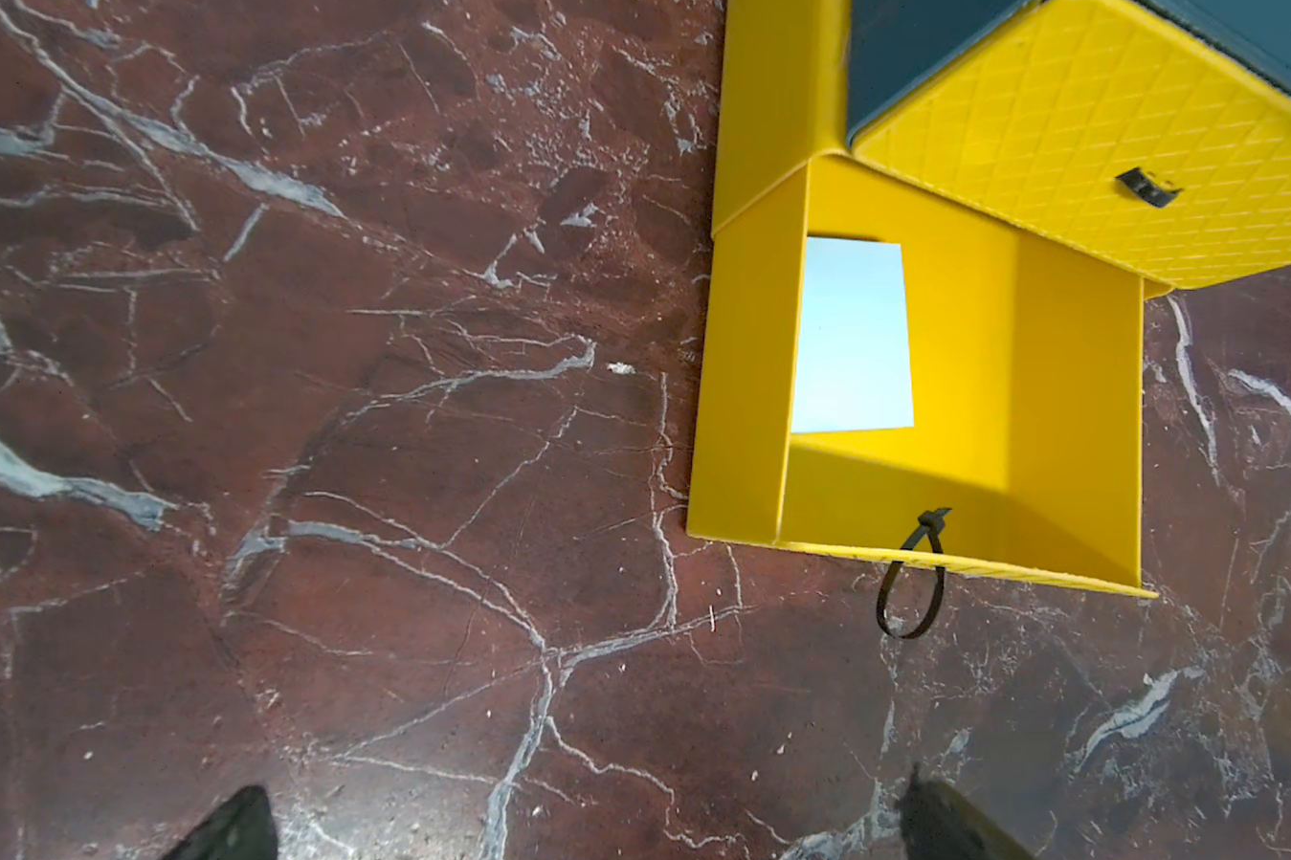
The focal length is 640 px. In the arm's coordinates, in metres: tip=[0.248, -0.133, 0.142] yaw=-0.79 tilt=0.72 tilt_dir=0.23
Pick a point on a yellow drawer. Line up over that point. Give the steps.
Yellow drawer: at (1086, 96)
Going straight down, the gripper lands at: (424, 661)
Gap right in the picture: about 0.140 m
Gap up in the picture: about 0.144 m
Picture right, in the arm's axes = (cos(yaw), sin(yaw)) = (cos(-0.79), sin(-0.79)) = (0.704, -0.710)
Picture up, in the arm's axes = (-sin(yaw), cos(yaw)) = (0.710, 0.704)
Move = gap right * picture right + gap up * picture up = 0.140 * (0.704, -0.710) + 0.144 * (0.710, 0.704) = (0.201, 0.002) m
Goal = tip + move = (0.248, -0.133) + (0.201, 0.002) = (0.449, -0.131) m
Distance to move = sqrt(0.201^2 + 0.002^2) = 0.201 m
Lined up before moving (within 0.02 m)? 0.201 >= 0.02, so no
